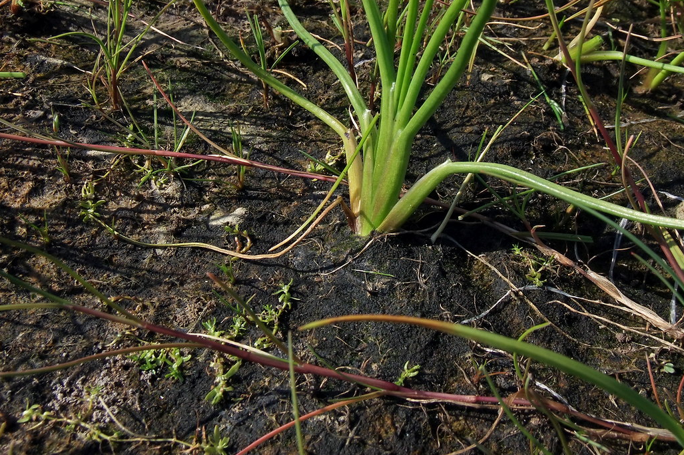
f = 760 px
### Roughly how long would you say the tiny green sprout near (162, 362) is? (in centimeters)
1.5 cm

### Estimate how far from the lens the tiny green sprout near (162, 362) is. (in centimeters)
19.0 cm

